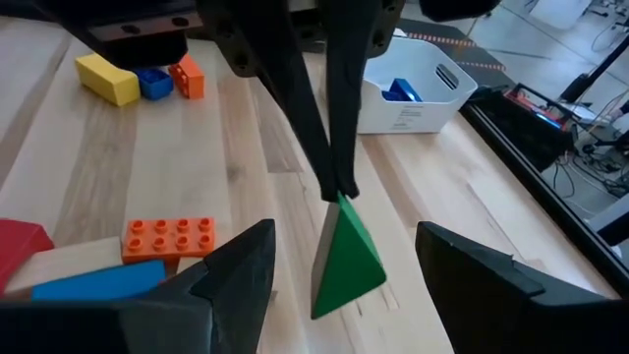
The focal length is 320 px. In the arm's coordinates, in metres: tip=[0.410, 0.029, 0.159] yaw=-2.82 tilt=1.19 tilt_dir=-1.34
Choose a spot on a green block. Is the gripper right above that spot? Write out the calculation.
Green block: pixel (346, 258)
Going straight down, the gripper lands at: (350, 233)
Error right in the image ≈ -0.001 m
Error up in the image ≈ -0.010 m
Image right, in the arm's axes = (cos(yaw), sin(yaw)) = (cos(-2.82), sin(-2.82)) = (-0.949, -0.316)
Image up, in the arm's axes = (-sin(yaw), cos(yaw)) = (0.316, -0.949)
Move = error right * image right + error up * image up = -0.001 * (-0.949, -0.316) + (-0.010) * (0.316, -0.949) = (-0.002, 0.010) m
New position = tip + move = (0.410, 0.029) + (-0.002, 0.010) = (0.408, 0.039) m
Distance to move = sqrt((-0.002)^2 + 0.010^2) = 0.010 m
Lined up (within 0.02 m)? 0.010 < 0.02, so yes
